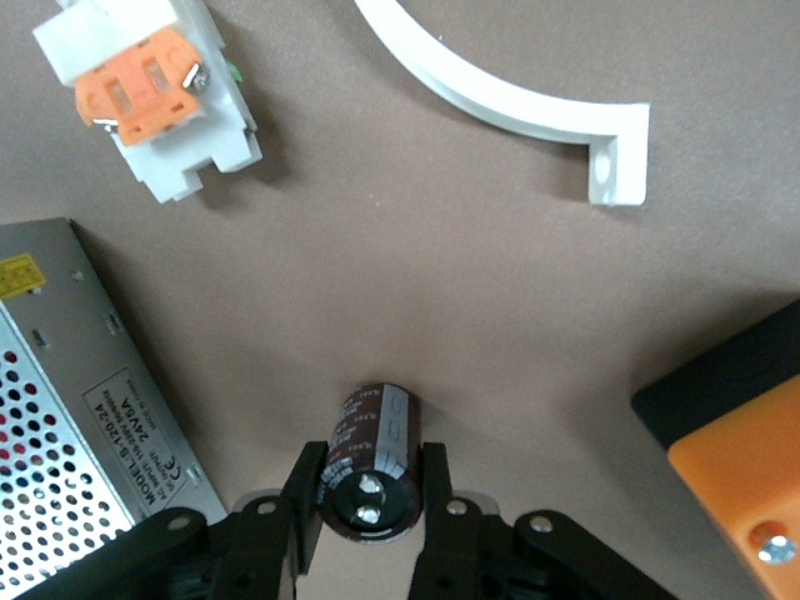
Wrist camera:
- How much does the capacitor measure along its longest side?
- 4.9 cm.
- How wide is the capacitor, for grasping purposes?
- 2.6 cm.
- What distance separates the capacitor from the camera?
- 12.9 cm.
